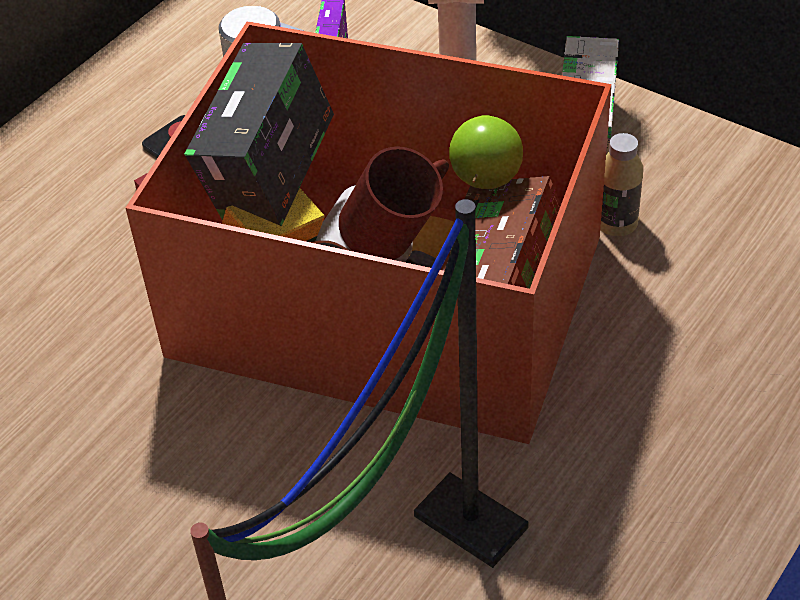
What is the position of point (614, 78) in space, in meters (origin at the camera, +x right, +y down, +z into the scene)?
(0.245, -0.253, 1.679)

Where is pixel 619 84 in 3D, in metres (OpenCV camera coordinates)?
(0.272, -0.267, 1.822)

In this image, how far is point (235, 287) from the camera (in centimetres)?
142.6

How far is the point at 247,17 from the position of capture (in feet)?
5.797

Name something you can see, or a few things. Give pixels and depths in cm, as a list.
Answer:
- mug (399, 192): 151.1 cm

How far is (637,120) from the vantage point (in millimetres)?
1775

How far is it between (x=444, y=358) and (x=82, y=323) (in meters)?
0.433

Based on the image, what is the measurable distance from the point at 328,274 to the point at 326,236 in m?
0.140

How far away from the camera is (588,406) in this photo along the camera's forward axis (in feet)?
4.870

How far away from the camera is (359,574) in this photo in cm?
136.4

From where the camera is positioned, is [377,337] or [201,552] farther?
[377,337]

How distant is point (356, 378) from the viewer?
147.0 cm

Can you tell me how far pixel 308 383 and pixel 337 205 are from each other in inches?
7.65

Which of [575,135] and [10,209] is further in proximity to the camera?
[10,209]

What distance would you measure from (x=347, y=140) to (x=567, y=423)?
1.382 feet

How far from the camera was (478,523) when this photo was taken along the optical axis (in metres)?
1.378

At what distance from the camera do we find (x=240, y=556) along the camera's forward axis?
1044 mm

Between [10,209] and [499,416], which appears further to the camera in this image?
[10,209]
